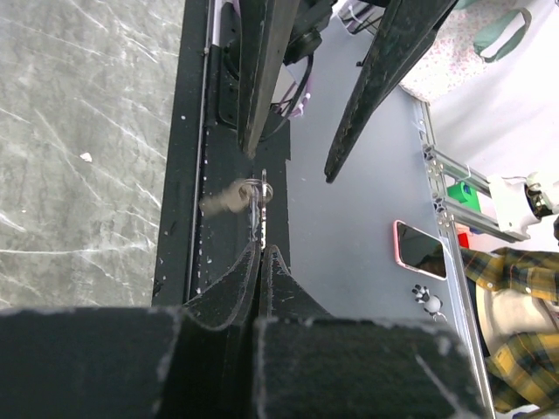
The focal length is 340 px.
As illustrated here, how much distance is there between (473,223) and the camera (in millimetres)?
769

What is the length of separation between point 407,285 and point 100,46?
523mm

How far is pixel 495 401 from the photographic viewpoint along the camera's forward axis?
84.8 cm

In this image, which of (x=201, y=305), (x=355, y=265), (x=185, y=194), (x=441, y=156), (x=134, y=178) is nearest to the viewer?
(x=201, y=305)

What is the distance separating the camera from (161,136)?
14.16 inches

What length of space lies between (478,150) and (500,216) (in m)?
0.774

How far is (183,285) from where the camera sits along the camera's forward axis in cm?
33.1

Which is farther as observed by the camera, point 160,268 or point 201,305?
point 160,268

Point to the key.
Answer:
[254, 209]

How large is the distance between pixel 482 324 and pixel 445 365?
103.9cm

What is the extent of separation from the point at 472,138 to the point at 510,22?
81.3 cm

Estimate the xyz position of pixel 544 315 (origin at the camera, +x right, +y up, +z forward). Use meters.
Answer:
(0.629, -0.245, 0.798)

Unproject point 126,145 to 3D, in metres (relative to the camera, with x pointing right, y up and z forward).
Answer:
(-0.149, 0.065, 0.333)

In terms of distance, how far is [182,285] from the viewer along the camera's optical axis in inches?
12.99

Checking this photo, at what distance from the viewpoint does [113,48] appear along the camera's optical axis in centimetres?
35.6

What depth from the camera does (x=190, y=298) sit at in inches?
12.96

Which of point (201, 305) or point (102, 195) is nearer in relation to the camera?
point (201, 305)

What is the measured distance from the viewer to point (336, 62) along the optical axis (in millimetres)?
620
